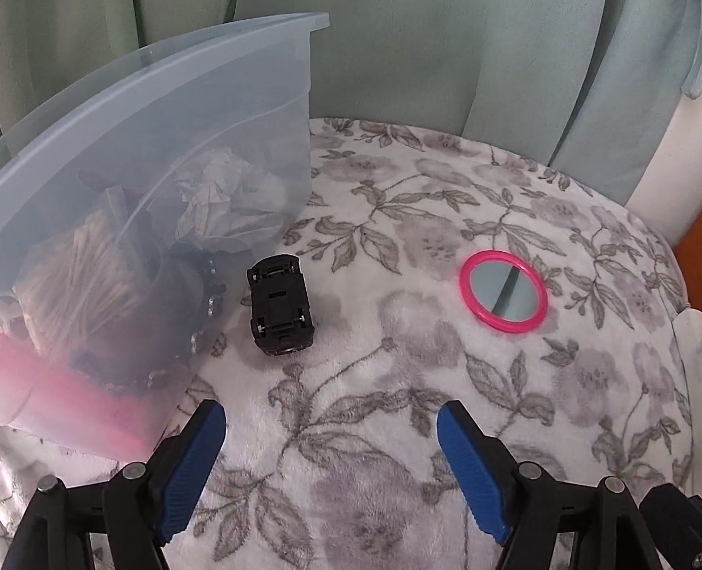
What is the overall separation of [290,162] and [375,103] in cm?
18.5

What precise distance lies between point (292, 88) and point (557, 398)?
0.254 m

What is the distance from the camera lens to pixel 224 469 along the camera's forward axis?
14.5 centimetres

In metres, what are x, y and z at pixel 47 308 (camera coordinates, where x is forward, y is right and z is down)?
(0.070, -0.094, 0.004)

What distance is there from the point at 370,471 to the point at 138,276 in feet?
0.472

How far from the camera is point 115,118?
6.8 centimetres

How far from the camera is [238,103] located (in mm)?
134

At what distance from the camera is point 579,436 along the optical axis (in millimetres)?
152

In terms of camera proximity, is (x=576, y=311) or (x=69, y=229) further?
(x=576, y=311)

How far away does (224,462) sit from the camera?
0.482 ft

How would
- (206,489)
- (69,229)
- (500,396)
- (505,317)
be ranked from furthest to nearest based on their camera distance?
(505,317), (500,396), (206,489), (69,229)

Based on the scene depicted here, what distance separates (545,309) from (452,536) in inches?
6.50

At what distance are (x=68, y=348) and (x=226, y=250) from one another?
119 mm

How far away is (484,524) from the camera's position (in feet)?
0.204

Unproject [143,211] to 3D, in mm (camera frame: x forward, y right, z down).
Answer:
(105, -78, -30)

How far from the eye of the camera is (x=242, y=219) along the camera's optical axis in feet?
0.665

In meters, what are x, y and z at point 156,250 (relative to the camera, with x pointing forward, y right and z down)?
(0.122, -0.083, -0.017)

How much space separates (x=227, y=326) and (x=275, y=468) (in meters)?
0.098

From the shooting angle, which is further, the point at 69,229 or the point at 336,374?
the point at 336,374

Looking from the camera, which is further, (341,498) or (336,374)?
(336,374)

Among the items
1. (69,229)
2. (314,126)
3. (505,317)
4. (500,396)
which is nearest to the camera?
(69,229)

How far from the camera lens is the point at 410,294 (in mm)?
218

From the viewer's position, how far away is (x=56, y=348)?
7.7 cm
